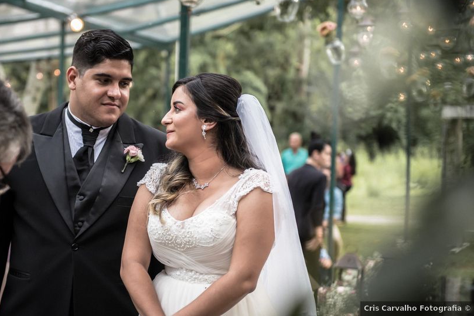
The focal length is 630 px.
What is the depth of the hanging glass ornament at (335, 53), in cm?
883.6
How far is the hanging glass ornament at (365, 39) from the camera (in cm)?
229.5
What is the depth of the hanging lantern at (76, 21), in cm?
785.5
